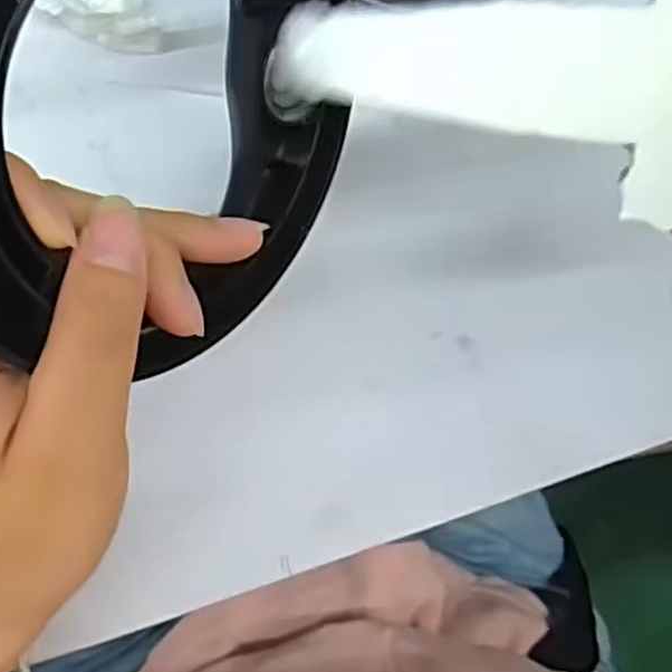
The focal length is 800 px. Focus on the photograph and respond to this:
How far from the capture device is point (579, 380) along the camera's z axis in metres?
0.366

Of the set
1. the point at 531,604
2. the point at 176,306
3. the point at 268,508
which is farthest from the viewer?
the point at 531,604

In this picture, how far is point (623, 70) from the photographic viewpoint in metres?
0.214

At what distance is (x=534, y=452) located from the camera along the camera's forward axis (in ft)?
1.176

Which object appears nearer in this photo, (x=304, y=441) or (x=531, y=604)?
(x=304, y=441)

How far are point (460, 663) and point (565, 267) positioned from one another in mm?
164

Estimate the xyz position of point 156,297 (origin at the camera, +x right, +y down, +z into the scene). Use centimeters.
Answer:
(-4.1, -0.9, 17.9)

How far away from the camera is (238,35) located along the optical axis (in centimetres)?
19.5

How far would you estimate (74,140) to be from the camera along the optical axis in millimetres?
315

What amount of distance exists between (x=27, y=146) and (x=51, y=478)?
188mm

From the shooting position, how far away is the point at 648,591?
1.149 meters

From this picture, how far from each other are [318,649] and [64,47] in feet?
0.897

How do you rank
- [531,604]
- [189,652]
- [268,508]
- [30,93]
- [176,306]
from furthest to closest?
[531,604], [189,652], [268,508], [30,93], [176,306]

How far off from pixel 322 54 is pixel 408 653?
0.253m

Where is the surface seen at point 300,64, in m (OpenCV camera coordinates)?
(-0.009, -0.066, 0.187)

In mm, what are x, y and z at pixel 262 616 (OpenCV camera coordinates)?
(-37, 130, 400)

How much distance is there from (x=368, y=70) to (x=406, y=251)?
14.8 centimetres

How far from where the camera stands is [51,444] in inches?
6.56

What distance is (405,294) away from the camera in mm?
341

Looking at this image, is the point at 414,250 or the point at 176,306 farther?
the point at 414,250

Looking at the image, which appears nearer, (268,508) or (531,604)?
(268,508)

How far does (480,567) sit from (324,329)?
0.669ft

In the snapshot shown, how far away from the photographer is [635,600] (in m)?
1.151
